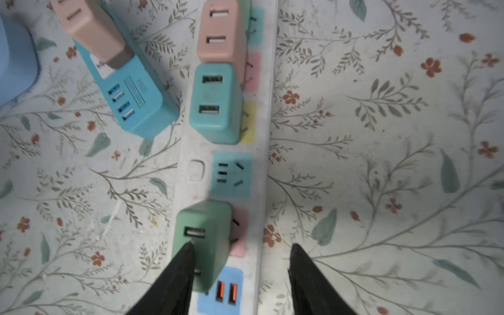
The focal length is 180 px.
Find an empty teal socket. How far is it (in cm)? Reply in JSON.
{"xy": [231, 174], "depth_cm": 14.5}
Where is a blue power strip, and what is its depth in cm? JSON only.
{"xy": [141, 109], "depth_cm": 16.5}
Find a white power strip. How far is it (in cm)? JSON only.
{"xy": [263, 168], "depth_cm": 14.2}
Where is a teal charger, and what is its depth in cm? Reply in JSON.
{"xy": [215, 103], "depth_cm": 10.6}
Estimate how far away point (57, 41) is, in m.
0.231
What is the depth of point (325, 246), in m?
0.155
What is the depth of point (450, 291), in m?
0.139
